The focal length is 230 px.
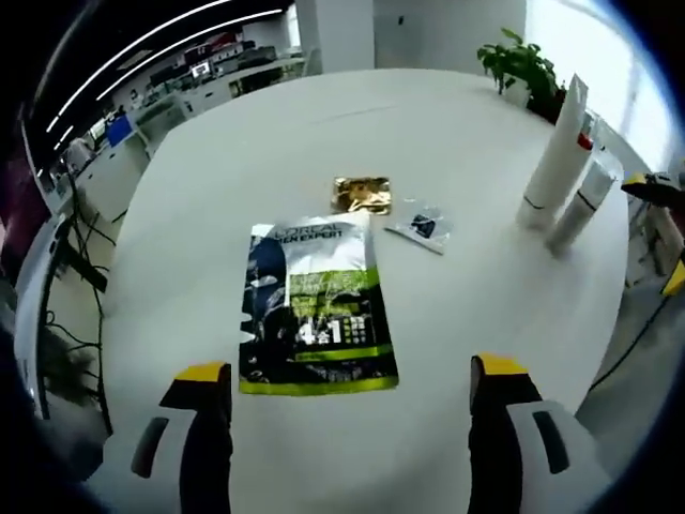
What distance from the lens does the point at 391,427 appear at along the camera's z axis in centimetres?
12.0

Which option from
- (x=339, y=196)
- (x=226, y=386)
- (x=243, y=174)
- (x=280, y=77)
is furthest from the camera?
(x=280, y=77)

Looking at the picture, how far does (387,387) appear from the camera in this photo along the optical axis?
0.450 feet

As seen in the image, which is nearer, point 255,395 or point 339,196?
point 255,395

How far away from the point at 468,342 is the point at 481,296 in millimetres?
44

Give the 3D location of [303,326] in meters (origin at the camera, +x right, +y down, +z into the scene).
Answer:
(-0.033, 0.052, 0.164)

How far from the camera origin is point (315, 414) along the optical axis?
5.06 inches

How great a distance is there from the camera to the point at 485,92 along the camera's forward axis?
63.1 cm

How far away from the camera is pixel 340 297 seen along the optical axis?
0.579 feet

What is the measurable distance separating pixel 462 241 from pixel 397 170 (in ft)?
0.416

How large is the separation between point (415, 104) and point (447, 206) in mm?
379

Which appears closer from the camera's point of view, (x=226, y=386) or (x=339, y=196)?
(x=226, y=386)

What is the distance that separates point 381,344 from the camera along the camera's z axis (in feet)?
0.508

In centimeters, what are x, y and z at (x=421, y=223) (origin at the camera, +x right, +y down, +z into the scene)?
(7.3, -3.4, 21.8)

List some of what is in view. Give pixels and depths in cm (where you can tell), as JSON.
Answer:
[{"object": "slimmer bottle", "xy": [583, 206]}, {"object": "gold sachet", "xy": [362, 194], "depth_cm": 24.6}, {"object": "small clear sachet", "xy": [421, 227]}, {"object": "tube", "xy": [557, 155]}, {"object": "potted plant", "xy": [521, 64]}]

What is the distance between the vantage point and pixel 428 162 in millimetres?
282

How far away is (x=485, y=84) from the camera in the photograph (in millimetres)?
785

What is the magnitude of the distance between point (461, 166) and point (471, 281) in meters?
0.187
